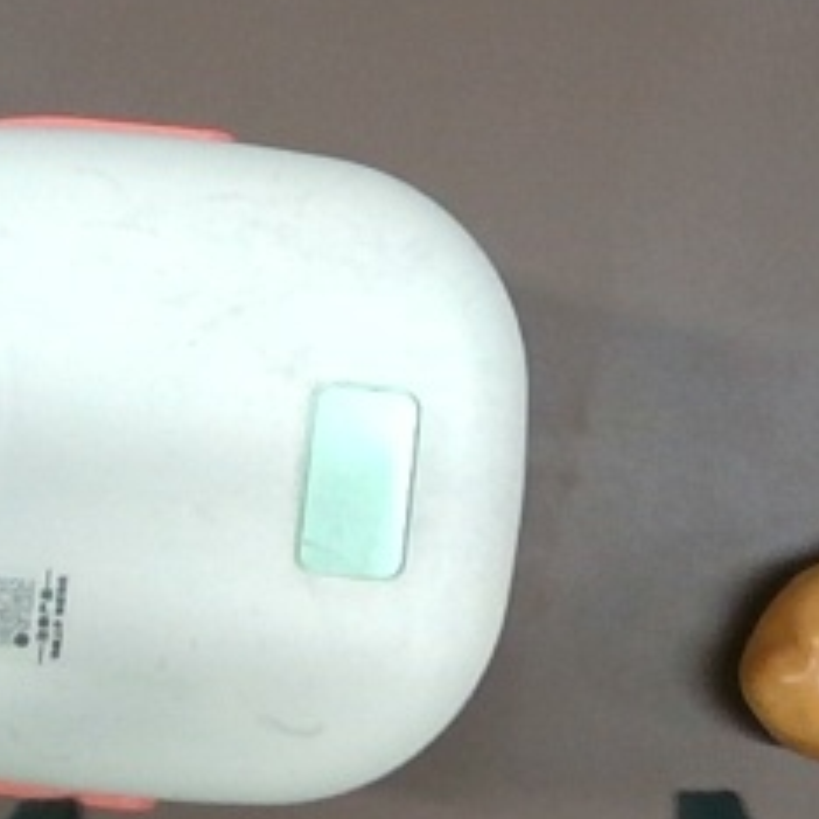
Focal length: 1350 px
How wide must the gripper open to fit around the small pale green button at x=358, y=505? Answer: Around 2.5 cm
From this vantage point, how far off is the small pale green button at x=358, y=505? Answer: Around 31.9 cm
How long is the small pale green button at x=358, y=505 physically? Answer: Around 4.4 cm
